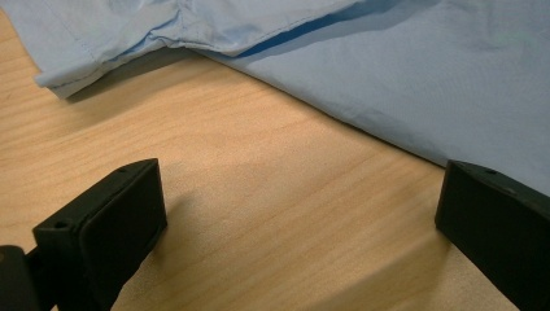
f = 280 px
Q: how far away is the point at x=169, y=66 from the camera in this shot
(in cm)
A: The depth is 12.8 cm.
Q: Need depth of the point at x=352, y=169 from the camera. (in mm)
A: The camera is 106 mm from the point at x=352, y=169.
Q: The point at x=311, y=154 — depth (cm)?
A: About 10.8 cm.
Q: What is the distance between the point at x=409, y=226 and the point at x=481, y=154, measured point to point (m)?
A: About 0.035 m apart.
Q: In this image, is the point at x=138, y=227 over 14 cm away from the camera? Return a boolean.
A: False
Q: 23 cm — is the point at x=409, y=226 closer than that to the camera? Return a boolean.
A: True
